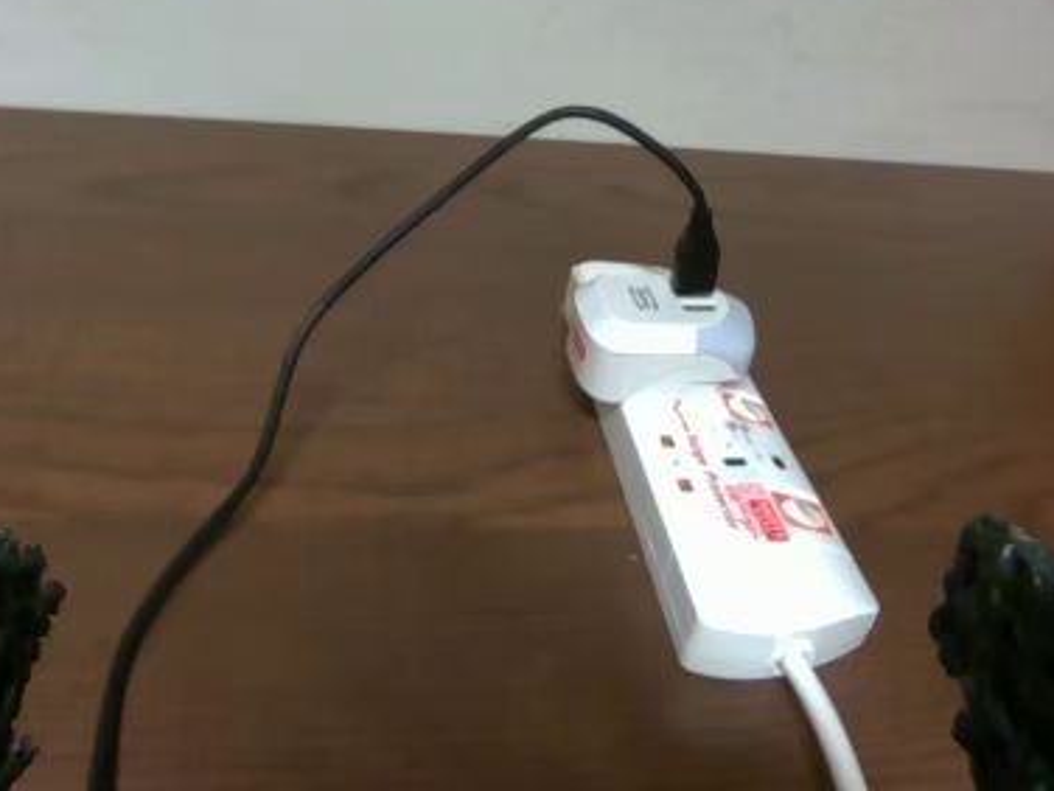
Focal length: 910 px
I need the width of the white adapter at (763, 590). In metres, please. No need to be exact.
~0.06 m.

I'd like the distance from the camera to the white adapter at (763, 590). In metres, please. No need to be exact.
~0.28 m.

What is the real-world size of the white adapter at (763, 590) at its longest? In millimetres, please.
~151 mm.

